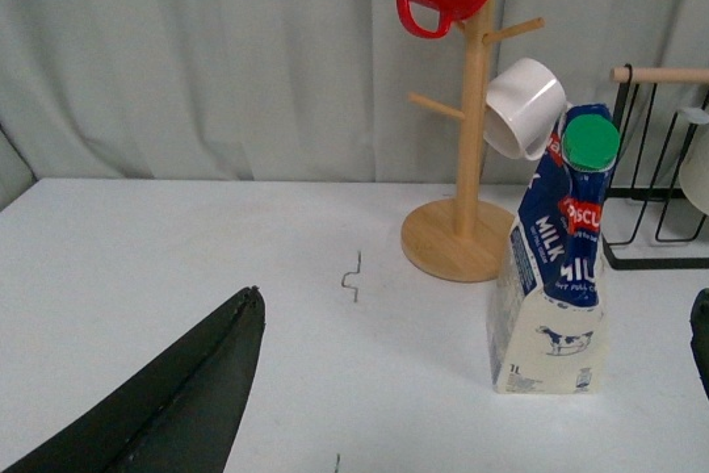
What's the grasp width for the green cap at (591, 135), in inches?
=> 1.2 inches
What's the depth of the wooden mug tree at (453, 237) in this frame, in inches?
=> 20.4 inches
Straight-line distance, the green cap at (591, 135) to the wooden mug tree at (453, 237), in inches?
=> 9.8 inches
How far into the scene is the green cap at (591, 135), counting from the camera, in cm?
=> 29.1 centimeters
